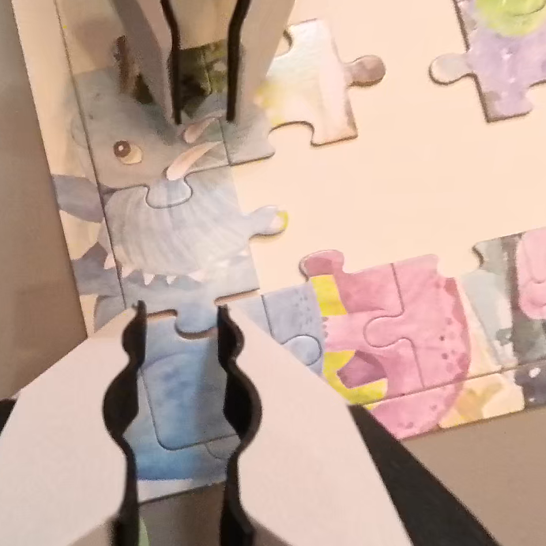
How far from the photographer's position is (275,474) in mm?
75

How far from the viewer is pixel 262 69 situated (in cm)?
15.6

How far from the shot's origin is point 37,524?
0.06 m

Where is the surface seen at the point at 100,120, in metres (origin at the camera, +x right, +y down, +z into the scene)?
(-0.064, -0.053, 0.169)

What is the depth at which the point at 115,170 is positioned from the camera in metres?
0.17

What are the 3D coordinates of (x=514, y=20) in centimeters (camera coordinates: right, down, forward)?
(8.2, -8.7, 20.7)

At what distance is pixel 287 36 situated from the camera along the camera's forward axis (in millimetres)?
189

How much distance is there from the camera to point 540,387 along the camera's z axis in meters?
0.18

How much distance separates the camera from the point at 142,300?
158mm

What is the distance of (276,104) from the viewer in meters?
0.18

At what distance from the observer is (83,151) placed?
165 millimetres
